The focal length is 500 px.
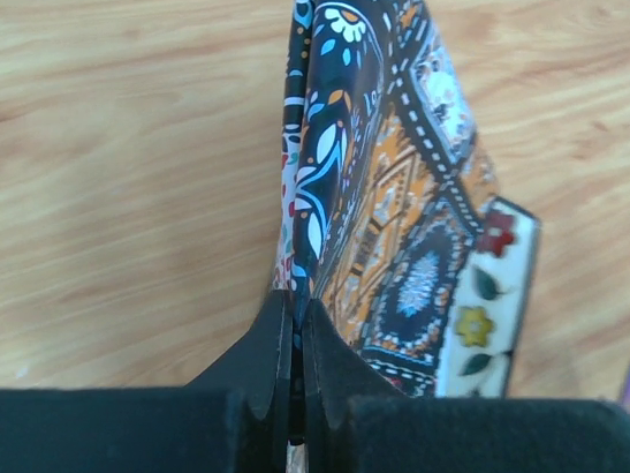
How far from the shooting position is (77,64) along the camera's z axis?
32.8cm

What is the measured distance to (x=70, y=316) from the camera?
30.9 centimetres

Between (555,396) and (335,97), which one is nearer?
(335,97)

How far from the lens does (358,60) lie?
138 mm

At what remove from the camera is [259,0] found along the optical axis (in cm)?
38.1

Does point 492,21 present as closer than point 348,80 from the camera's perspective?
No

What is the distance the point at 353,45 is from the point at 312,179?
0.040 meters

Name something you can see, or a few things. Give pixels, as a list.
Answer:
- mat [378,193]

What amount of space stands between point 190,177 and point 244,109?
0.217 ft

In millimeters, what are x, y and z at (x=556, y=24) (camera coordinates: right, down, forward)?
(235, -206, 491)

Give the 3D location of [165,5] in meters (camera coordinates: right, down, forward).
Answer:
(-0.108, -0.166, 0.354)

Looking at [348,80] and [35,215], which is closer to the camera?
[348,80]

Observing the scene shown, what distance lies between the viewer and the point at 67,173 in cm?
31.8

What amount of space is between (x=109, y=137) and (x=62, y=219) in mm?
63

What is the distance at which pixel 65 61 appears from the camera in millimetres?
326

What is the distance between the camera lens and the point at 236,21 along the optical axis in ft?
1.221

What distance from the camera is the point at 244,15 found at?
1.231 feet

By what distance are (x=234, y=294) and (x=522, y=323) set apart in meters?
0.239
